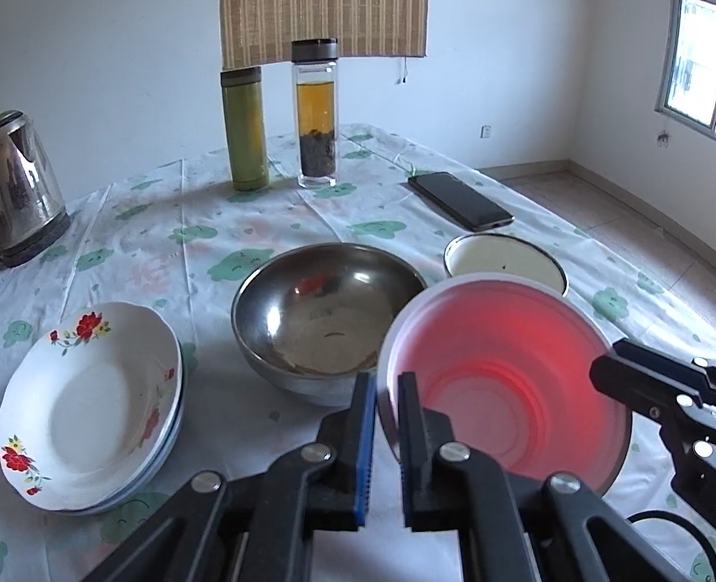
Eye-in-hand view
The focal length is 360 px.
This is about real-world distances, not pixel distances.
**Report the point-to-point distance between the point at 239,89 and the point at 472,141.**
89.3 in.

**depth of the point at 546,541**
2.1 in.

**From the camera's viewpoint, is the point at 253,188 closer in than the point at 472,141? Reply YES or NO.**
YES.

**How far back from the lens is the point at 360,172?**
21.5 in.

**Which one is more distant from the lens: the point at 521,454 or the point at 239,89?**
The point at 239,89.

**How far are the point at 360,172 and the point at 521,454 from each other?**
19.0 in.

